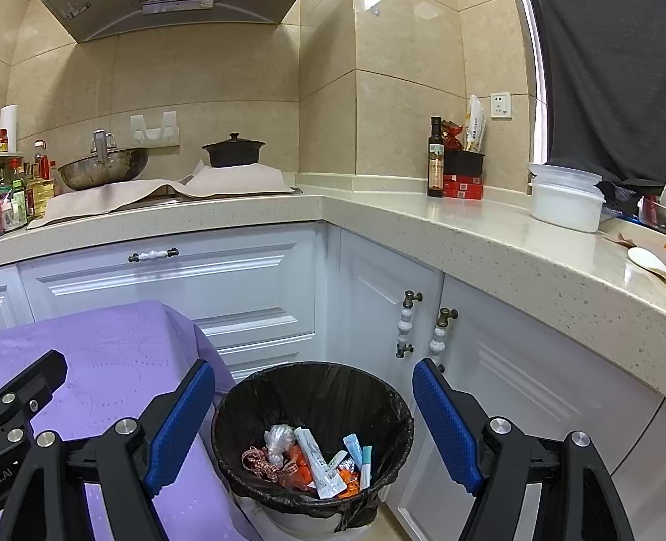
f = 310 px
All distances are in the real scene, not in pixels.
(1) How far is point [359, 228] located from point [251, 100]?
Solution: 87.7 centimeters
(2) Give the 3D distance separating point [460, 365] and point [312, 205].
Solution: 48.3 centimeters
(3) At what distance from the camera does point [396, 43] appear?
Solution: 74.5 centimeters
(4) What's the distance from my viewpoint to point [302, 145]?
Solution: 118.0 centimeters
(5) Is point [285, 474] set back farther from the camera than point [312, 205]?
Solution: No
